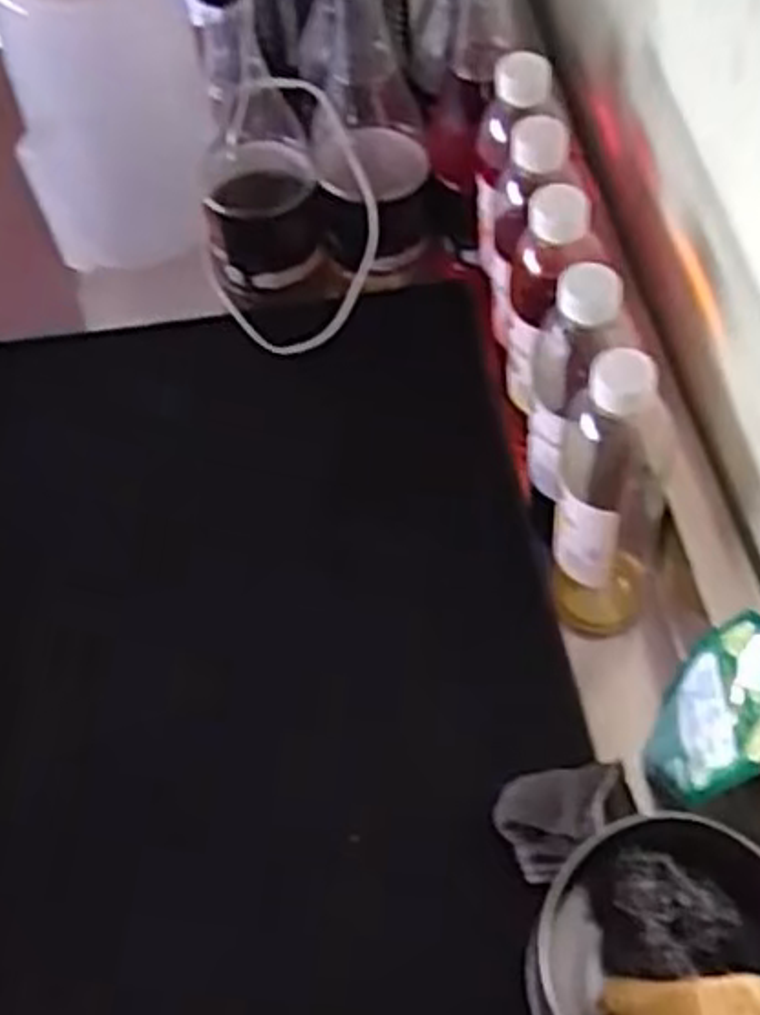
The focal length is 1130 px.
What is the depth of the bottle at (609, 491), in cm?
66.8
